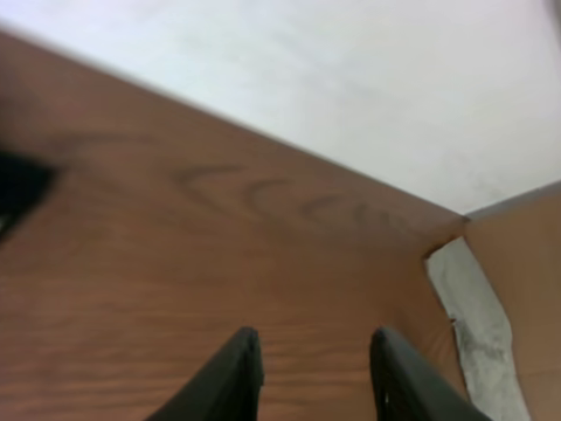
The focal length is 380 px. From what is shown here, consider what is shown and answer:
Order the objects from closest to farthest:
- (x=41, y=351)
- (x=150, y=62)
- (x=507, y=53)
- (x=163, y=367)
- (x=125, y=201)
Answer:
(x=41, y=351) < (x=163, y=367) < (x=125, y=201) < (x=150, y=62) < (x=507, y=53)

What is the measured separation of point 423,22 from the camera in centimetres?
38.7

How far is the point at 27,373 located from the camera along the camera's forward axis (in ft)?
0.90

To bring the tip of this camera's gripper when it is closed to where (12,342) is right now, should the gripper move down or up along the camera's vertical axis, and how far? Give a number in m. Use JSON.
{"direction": "down", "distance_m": 0.055}

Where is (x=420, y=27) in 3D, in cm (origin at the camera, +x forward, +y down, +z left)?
(39.2, -19.6, -15.0)

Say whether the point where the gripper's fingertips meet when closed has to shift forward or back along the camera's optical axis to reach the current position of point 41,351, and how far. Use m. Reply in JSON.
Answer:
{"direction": "forward", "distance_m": 0.188}

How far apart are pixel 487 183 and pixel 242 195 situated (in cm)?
65.8

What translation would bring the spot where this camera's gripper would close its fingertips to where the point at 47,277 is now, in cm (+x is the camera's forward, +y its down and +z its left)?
(20.8, 1.7, 18.3)

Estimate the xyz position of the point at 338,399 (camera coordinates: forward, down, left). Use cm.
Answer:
(46.2, 23.4, -7.2)

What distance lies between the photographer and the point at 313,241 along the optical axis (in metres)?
0.54

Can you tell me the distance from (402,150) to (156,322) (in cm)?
48.5

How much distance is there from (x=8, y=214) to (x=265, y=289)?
277 mm

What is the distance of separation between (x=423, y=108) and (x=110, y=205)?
16.79 inches

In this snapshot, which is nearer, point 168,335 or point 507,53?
point 168,335

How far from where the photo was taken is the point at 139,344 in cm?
32.9

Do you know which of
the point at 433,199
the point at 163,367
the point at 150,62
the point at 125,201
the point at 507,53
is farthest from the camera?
the point at 433,199

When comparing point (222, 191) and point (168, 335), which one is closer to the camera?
point (168, 335)

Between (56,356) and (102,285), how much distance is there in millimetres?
59

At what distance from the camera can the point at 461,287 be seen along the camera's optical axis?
820 mm

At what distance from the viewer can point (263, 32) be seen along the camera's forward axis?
1.241 feet

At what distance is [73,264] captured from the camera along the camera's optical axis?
0.32 m

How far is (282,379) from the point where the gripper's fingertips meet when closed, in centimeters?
35.4

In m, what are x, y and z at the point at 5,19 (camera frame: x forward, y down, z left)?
(0.340, -0.160, 0.229)

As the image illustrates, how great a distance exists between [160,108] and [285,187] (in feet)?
0.63

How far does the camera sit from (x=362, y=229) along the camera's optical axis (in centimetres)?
64.7

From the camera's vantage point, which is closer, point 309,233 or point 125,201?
point 125,201

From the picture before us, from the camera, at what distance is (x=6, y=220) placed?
0.22 m
